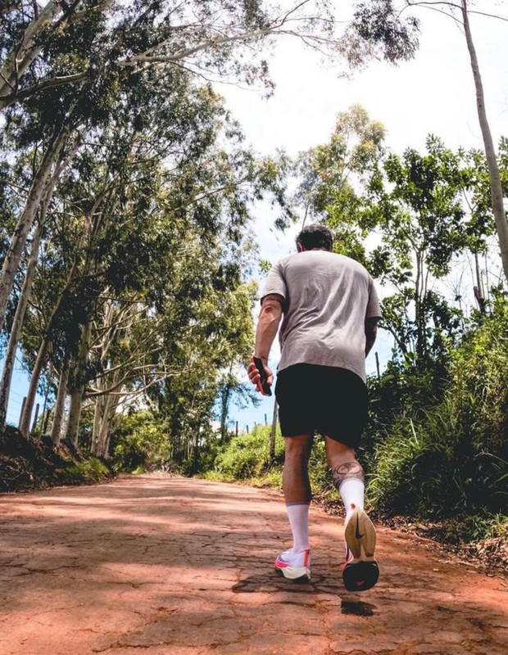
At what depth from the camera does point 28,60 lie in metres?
10.2

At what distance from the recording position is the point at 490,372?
5180mm

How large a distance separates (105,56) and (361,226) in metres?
6.67

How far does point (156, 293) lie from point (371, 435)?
9.31 m

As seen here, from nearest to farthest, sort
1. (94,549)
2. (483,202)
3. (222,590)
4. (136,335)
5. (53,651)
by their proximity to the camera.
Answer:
(53,651)
(222,590)
(94,549)
(483,202)
(136,335)

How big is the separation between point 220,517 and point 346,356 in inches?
118

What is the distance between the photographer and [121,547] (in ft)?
10.00

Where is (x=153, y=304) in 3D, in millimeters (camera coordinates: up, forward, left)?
(754, 16297, 3239)

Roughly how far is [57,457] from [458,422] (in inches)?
382

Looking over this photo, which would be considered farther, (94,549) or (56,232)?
(56,232)

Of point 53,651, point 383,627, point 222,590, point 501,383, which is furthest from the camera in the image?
point 501,383

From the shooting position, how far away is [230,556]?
299cm

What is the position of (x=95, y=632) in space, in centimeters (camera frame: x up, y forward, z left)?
(-101, 167, 52)

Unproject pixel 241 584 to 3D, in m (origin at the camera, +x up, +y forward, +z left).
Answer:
(-1.18, 2.32, 0.06)

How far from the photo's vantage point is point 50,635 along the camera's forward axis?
1.63 m

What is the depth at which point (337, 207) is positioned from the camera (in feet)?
32.3

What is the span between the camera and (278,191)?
16891mm

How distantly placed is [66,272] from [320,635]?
1534cm

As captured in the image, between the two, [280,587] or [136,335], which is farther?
[136,335]

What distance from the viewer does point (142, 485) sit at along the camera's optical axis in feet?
36.4

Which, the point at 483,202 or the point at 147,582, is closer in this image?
the point at 147,582

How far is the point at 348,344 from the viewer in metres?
2.48

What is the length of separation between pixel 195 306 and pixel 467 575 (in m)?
16.5
